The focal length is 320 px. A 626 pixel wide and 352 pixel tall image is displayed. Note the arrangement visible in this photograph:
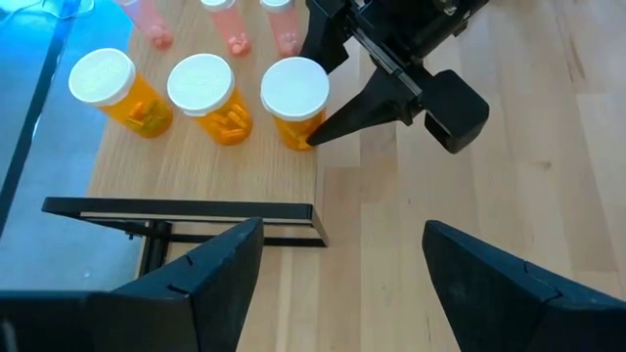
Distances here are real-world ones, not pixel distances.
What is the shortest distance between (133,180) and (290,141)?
143 millimetres

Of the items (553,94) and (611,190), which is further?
(553,94)

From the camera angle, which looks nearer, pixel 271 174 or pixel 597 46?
pixel 271 174

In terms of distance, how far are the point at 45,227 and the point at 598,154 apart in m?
1.713

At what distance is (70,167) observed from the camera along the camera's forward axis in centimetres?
136.3

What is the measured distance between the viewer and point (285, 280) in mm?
373

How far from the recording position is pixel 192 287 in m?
0.060

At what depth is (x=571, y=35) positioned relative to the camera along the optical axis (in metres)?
0.456

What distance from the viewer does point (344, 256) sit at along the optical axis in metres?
0.377

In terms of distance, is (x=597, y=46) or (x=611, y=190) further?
(x=597, y=46)

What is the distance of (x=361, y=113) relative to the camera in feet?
0.768

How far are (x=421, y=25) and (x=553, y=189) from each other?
0.972ft

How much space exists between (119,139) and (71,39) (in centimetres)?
187.6

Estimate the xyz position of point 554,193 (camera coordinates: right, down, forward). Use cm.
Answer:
(29.1, 1.7, 38.1)

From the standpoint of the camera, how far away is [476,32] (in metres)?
0.471

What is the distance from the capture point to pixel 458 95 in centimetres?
20.3

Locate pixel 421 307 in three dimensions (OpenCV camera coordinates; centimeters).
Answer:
(11.8, 14.3, 35.1)

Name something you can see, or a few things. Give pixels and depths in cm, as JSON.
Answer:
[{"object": "shelf", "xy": [196, 167], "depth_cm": 27.3}]
